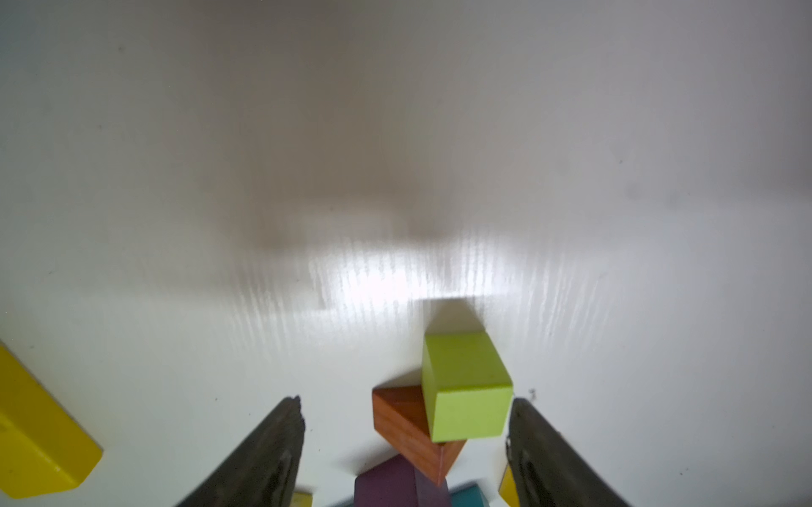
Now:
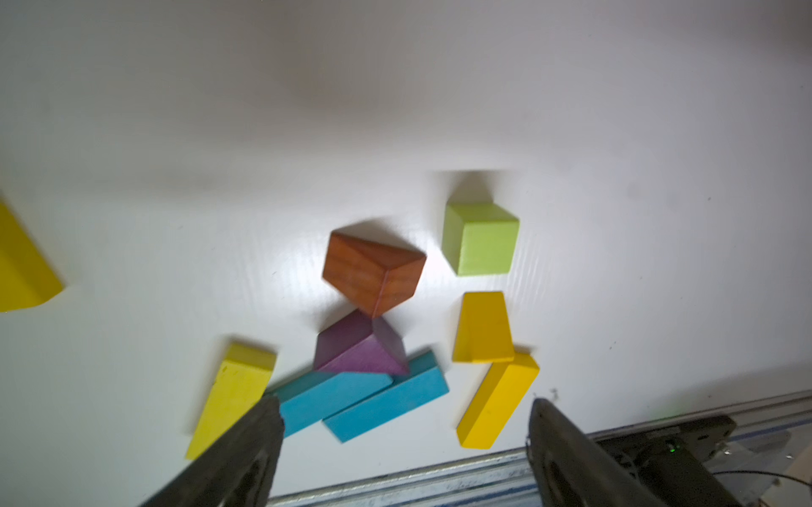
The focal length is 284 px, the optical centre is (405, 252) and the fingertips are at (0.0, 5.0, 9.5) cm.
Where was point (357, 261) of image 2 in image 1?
[408, 427]
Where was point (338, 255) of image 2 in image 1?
[385, 414]
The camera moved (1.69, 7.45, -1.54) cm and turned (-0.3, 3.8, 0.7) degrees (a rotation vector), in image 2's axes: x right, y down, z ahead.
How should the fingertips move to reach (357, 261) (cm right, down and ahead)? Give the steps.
Same point in image 1: (408, 427)
Lens distortion: small
With the camera's turn undone = (408, 427) rotated by (0.3, -3.8, -0.7) degrees = (391, 425)
Shift in y = 425 − 261 = 164 px
Pixels from centre = 425 − 252 = 173 px
Depth = (focal length × move down − pixels from centre × move ahead) ÷ shift = (284 × 7.45 − 173 × (-1.54)) ÷ 164 = (2115.8 − (-266.42)) ÷ 164 = 2382.22 ÷ 164 = 14.5 cm
Right of the camera = (x − centre x) × depth ÷ focal length = (357 − 405) × 14.5 ÷ 284 = -2.5 cm
Down from the camera = (y − centre y) × depth ÷ focal length = (261 − 252) × 14.5 ÷ 284 = 0.5 cm
Offset = (right, down, depth) − fingertips = (-2.5, 0.5, 14.5) − (0.0, 5.0, 9.5) = (-2.5, -4.5, 5.0) cm
If I closed now, would that point be between the fingertips? no
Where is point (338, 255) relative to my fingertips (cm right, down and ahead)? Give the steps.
Same point in image 1: (385, 414)
Lens distortion: small
With the camera's turn undone = (385, 414) rotated by (0.3, -3.8, -0.7) degrees = (368, 413)
Shift in y = 413 − 255 = 158 px
Pixels from centre = 413 − 252 = 161 px
Depth = (focal length × move down − pixels from centre × move ahead) ÷ shift = (284 × 7.45 − 161 × (-1.54)) ÷ 158 = (2115.8 − (-247.94)) ÷ 158 = 2363.74 ÷ 158 = 15.0 cm
Right of the camera = (x − centre x) × depth ÷ focal length = (338 − 405) × 15.0 ÷ 284 = -3.5 cm
Down from the camera = (y − centre y) × depth ÷ focal length = (255 − 252) × 15.0 ÷ 284 = 0.2 cm
Offset = (right, down, depth) − fingertips = (-3.5, 0.2, 15.0) − (0.0, 5.0, 9.5) = (-3.5, -4.8, 5.5) cm
If I closed now, would that point be between the fingertips? no
